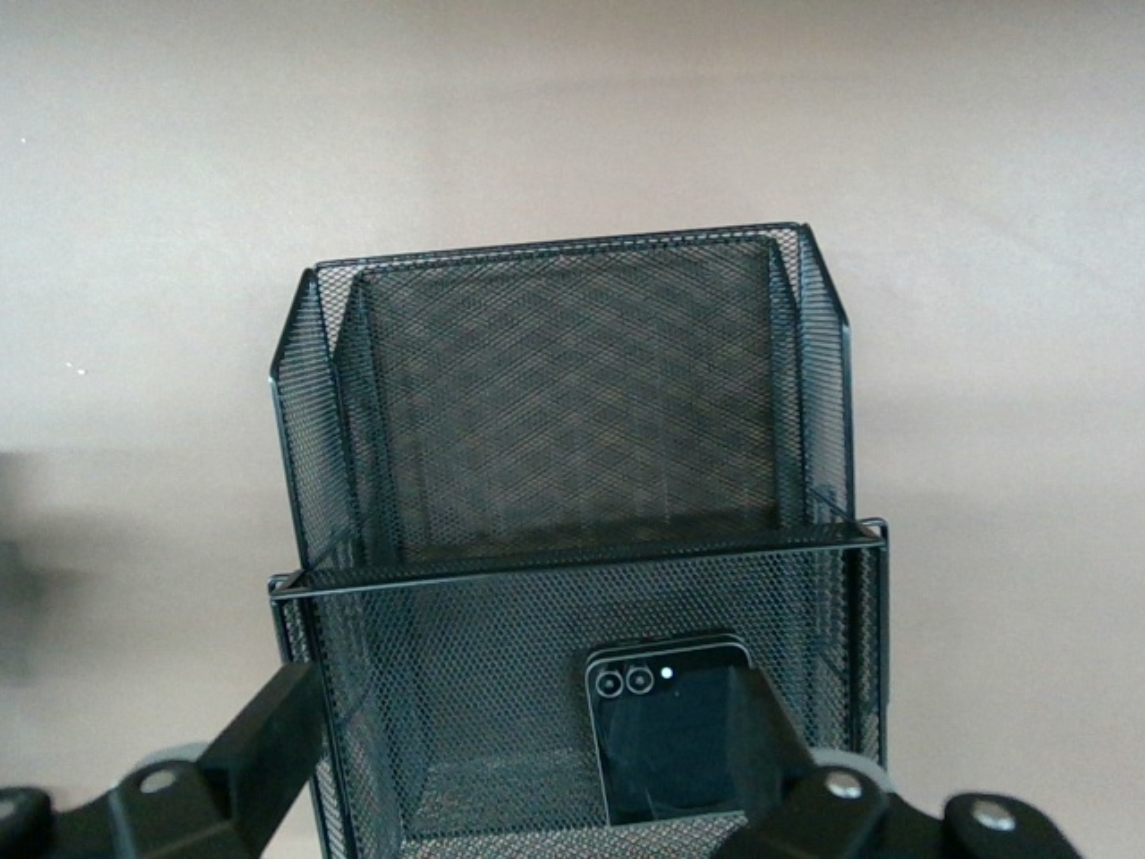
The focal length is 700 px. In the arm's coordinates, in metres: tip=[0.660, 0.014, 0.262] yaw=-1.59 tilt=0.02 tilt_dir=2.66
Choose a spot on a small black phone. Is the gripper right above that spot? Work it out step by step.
Small black phone: at (657, 689)
Where the gripper would land: (559, 471)
Error right in the picture ≈ 0.044 m
Error up in the picture ≈ -0.069 m
Picture right, in the arm's axes = (cos(yaw), sin(yaw)) = (cos(-1.59), sin(-1.59)) = (-0.019, -1.000)
Picture up, in the arm's axes = (-sin(yaw), cos(yaw)) = (1.000, -0.019)
Move = error right × picture right + error up × picture up = 0.044 × (-0.019, -1.000) + (-0.069) × (1.000, -0.019) = (-0.070, -0.043) m
Target = tip + move = (0.660, 0.014) + (-0.070, -0.043) = (0.590, -0.029) m
Length of the move = √((-0.070)² + (-0.043)²) = 0.082 m
Lined up (within 0.02 m)? 0.082 ≥ 0.02, so no
